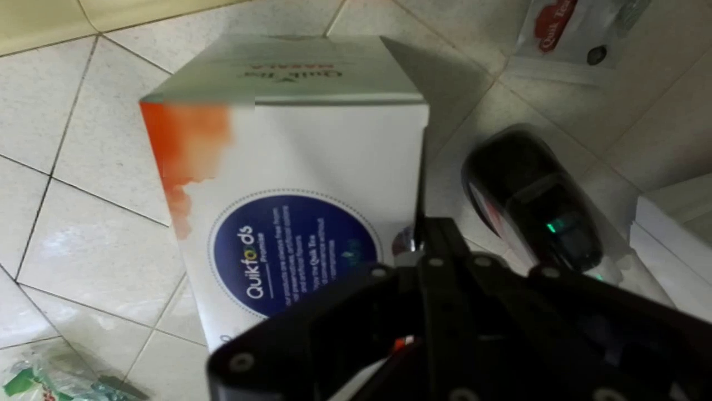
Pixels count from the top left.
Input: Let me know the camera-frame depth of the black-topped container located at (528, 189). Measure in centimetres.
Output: Close to 22.5 cm.
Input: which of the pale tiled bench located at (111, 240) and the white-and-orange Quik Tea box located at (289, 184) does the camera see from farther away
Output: Looks like the pale tiled bench.
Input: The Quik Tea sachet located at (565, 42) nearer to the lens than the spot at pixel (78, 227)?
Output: yes
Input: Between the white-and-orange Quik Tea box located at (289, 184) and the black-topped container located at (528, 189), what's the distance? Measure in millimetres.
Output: Straight line: 145 mm.
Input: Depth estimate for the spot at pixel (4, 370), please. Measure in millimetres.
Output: Around 368 mm.
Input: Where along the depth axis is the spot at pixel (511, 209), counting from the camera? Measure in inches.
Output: Approximately 9.0 in.
